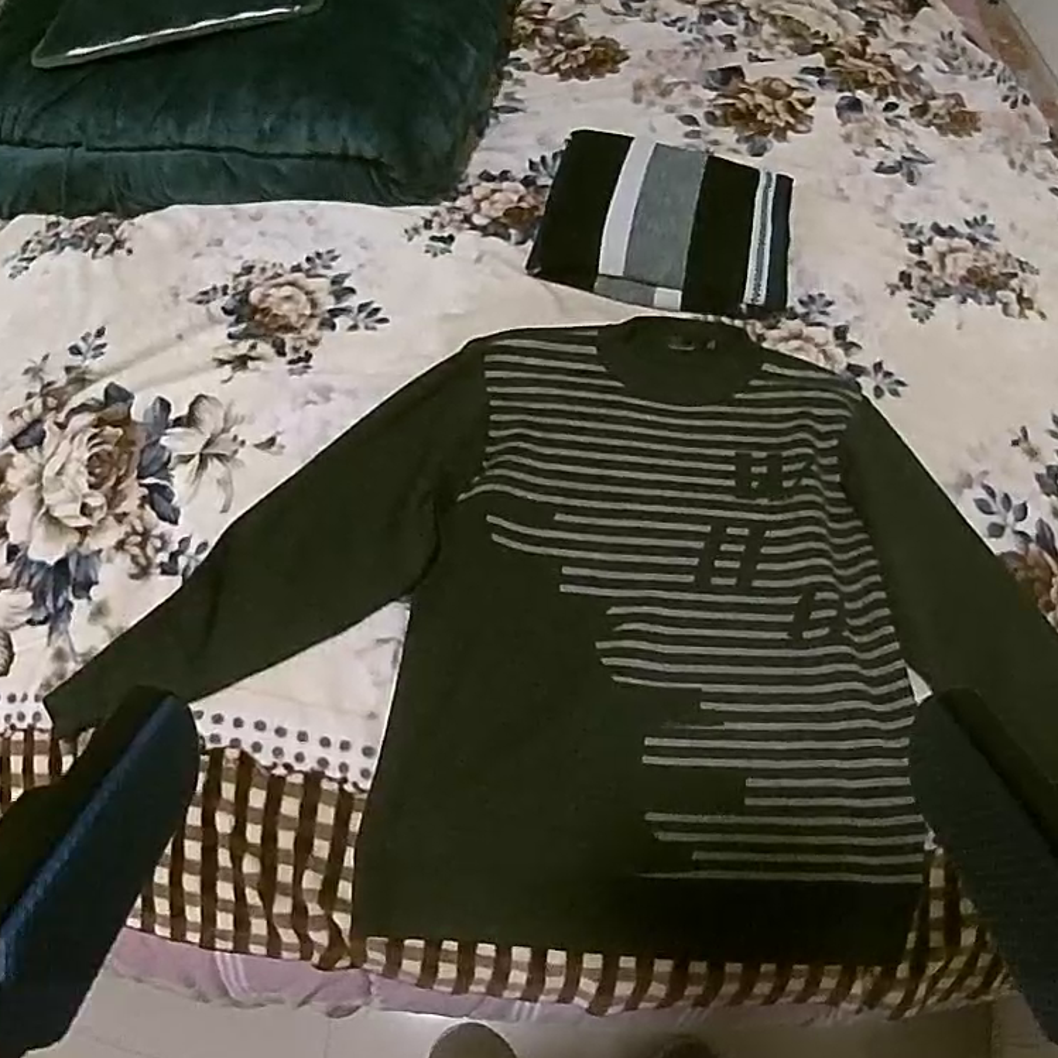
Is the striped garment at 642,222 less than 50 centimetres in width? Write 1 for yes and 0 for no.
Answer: 1
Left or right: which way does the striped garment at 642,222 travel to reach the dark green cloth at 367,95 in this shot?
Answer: left
